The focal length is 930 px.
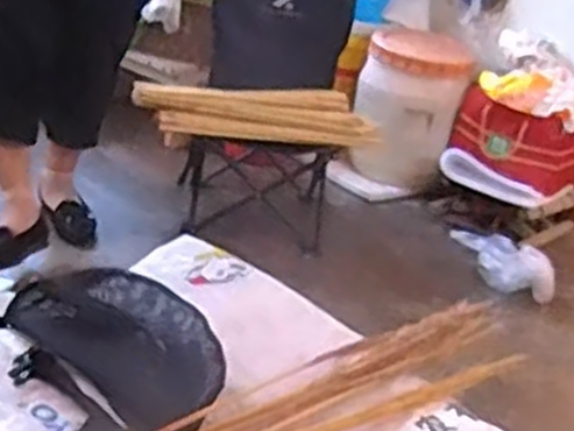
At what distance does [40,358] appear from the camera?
3.073 ft

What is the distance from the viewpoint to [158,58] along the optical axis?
7.305ft

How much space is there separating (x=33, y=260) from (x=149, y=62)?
79.7cm

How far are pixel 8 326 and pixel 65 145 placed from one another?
74.9cm

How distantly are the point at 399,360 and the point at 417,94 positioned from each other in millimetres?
1184

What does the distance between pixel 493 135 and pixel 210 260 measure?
0.971 metres

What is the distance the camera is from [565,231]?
84.07 inches

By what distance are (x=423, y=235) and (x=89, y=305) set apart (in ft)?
3.810

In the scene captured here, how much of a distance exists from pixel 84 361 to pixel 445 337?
437 mm

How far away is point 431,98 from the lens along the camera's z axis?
2.147 m

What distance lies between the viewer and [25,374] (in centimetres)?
94.1

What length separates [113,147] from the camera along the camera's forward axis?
86.75 inches

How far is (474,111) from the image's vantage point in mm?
2086

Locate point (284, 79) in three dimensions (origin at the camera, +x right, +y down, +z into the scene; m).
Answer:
(-0.006, -0.289, 1.981)

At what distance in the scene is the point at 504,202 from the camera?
2048 mm

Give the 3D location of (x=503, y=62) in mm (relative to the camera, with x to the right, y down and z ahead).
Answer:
(502, -355, 2190)

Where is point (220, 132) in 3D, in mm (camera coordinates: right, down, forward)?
(-133, -165, 1841)

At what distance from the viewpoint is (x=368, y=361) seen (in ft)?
3.477
